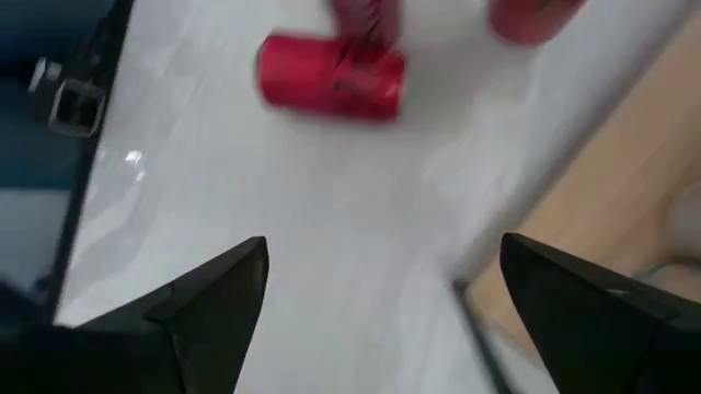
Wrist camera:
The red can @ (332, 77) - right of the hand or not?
Nope.
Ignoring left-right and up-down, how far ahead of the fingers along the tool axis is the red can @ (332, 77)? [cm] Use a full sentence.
In the pointing direction, the distance still to close between the jaws and the red can @ (332, 77) is 19.3 cm.
